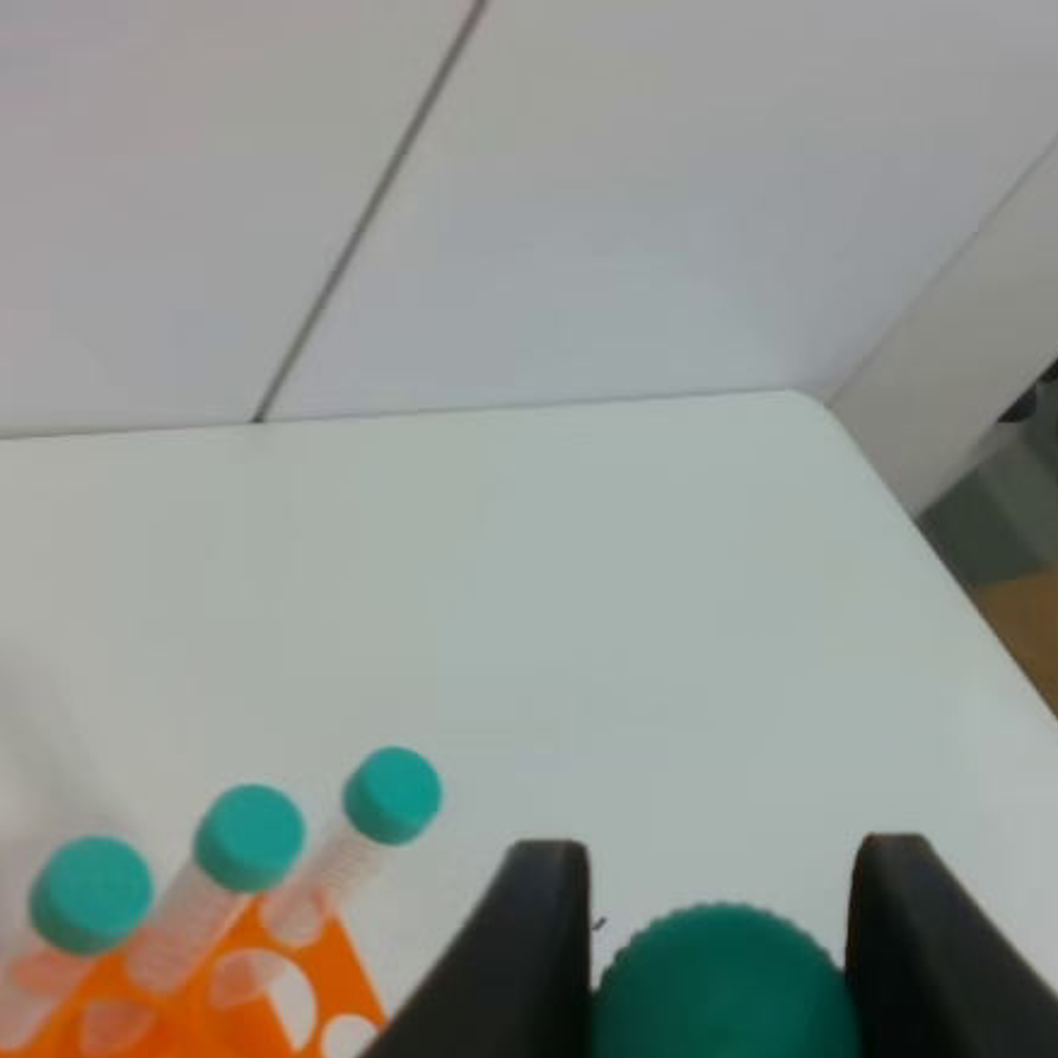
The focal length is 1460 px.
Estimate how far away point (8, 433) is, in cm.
46.1
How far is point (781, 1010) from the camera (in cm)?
10.6
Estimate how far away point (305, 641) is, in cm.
47.7
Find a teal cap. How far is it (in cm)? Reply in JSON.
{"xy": [723, 1037], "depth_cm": 10.4}
